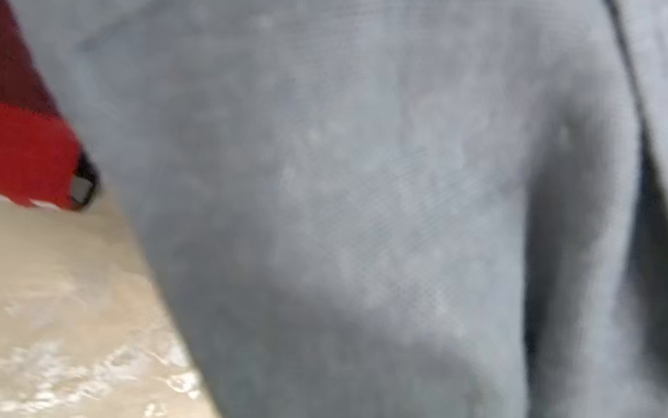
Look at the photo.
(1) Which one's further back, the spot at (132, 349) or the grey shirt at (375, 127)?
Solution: The spot at (132, 349).
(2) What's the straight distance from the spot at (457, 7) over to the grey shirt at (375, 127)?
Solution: 0.6 inches.
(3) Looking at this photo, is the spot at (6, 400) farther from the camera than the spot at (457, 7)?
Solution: Yes.
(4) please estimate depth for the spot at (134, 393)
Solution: 9.6 inches.
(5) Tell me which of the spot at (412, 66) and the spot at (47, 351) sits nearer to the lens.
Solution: The spot at (412, 66).
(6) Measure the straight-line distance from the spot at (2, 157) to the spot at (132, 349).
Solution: 3.6 inches.
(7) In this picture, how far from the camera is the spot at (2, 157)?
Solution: 7.8 inches.
